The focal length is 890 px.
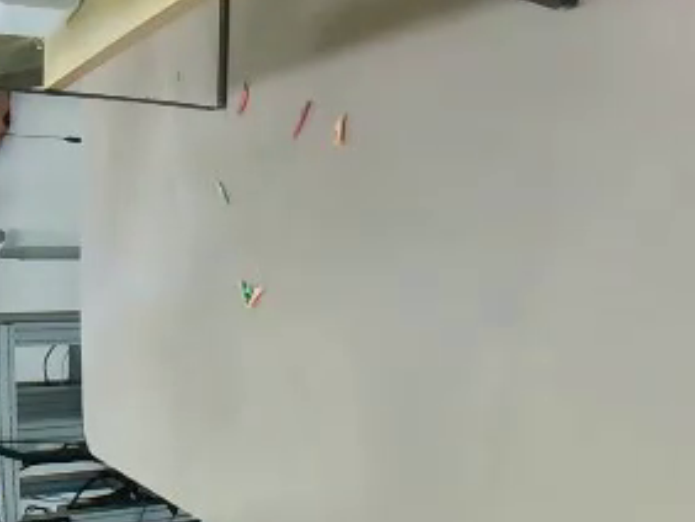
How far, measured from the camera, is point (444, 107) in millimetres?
529

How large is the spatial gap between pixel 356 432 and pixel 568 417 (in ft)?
0.636

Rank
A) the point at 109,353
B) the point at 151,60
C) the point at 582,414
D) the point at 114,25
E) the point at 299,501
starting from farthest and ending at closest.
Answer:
1. the point at 109,353
2. the point at 151,60
3. the point at 299,501
4. the point at 114,25
5. the point at 582,414

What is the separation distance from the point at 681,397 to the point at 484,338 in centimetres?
13.7

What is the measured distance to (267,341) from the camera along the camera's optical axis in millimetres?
705

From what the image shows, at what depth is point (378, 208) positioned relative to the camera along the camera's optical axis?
1.910 ft

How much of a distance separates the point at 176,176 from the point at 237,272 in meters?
0.161

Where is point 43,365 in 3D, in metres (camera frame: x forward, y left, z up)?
(2.721, 0.978, -0.326)

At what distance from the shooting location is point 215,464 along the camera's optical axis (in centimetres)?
78.3

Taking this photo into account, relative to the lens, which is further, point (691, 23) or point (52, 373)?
point (52, 373)

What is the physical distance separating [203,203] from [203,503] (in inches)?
11.05

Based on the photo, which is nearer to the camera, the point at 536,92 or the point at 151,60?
the point at 536,92

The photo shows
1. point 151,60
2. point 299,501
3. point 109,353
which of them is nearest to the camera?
point 299,501

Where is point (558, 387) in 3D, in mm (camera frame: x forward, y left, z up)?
(451, -110, -65)

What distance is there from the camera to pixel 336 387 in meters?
0.620

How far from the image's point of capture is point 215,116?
781mm

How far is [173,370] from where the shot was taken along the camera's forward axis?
85.9 centimetres

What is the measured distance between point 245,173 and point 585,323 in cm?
37.7

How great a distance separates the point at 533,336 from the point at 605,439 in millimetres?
71

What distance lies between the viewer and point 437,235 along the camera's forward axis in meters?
0.533

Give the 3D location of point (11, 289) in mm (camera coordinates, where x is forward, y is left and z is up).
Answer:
(3001, 1194, -86)

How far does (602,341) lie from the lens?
16.81 inches

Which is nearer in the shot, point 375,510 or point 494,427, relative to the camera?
point 494,427
